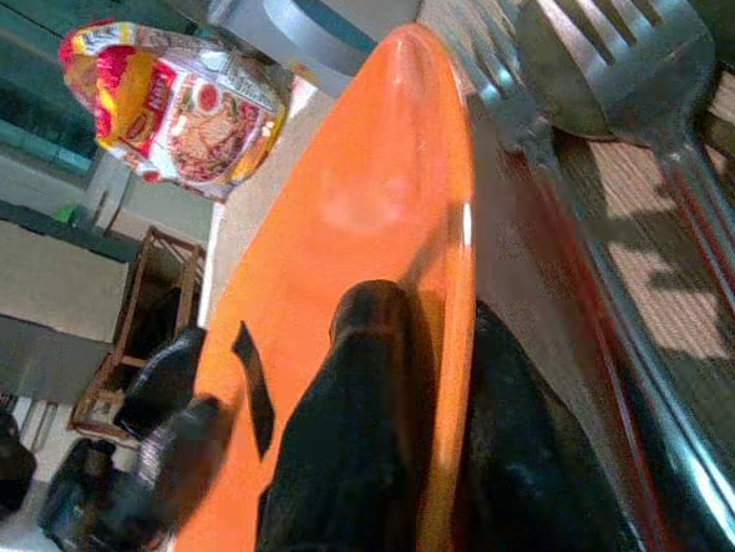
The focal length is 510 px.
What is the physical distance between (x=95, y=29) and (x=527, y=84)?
32.5 cm

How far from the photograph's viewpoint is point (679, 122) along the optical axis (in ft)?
0.344

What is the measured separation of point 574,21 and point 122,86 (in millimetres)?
313

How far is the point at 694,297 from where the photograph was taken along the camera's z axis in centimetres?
9.5

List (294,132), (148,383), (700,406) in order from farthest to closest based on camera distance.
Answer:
(294,132) > (148,383) > (700,406)

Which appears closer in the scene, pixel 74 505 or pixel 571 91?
pixel 571 91

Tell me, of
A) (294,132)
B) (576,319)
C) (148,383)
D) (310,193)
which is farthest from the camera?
(294,132)

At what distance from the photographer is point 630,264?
0.355ft

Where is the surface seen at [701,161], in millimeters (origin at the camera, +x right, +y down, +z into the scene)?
(68, -23, 100)

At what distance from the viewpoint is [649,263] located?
4.12 inches

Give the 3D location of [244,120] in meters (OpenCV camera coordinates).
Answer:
(-0.087, -0.111, 0.361)

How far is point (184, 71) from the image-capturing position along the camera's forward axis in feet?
1.149

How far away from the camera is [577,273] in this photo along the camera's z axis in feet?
0.390

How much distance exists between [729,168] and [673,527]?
0.225ft

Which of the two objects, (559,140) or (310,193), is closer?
(559,140)

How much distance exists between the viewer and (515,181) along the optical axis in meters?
0.145

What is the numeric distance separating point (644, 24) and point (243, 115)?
29.3 cm

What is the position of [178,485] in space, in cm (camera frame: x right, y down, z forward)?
(-7.6, 8.4, 20.3)

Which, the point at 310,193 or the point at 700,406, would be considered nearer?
the point at 700,406

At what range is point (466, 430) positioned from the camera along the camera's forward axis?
6.3cm

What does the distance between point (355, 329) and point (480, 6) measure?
174 millimetres

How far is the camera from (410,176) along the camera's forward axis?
0.145m

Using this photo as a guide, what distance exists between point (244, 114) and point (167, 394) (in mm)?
201
